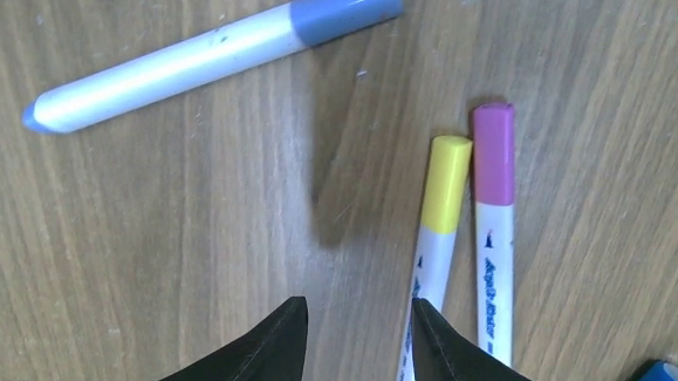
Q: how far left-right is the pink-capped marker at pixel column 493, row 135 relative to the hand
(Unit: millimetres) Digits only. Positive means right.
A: 41
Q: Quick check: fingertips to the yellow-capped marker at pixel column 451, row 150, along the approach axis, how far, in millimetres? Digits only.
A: 33
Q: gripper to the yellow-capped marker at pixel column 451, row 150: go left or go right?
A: right
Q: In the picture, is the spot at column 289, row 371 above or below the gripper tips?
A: below
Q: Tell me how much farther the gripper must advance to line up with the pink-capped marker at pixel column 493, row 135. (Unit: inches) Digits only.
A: 1.3
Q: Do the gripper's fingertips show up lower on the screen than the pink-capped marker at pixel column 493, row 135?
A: yes
